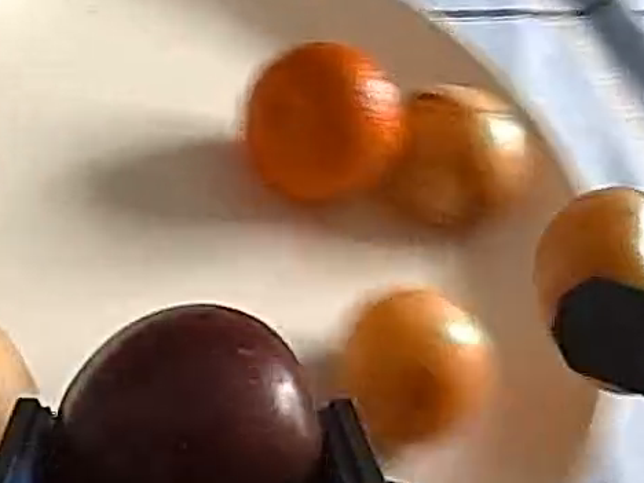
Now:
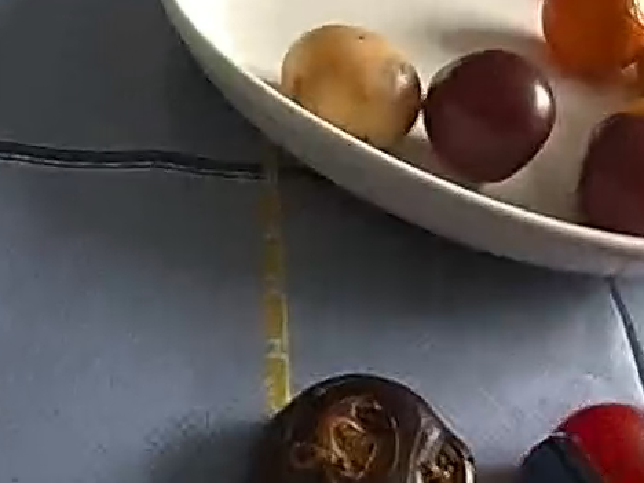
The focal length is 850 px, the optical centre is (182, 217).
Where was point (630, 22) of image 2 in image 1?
[363, 125]
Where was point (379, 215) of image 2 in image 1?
out of view
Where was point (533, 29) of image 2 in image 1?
[231, 131]
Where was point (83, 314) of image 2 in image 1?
out of view
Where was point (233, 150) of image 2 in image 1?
out of view
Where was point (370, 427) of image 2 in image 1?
out of view
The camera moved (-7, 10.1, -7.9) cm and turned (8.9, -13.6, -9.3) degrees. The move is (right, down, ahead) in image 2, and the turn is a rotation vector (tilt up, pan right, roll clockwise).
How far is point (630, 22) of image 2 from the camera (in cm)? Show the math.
Same point in image 1: (363, 125)
Lens distortion: too large to triangulate
Estimated depth ≈ 29.2 cm
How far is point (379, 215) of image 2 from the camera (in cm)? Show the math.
Same point in image 1: out of view, so can't triangulate
Estimated depth ≈ 25.0 cm
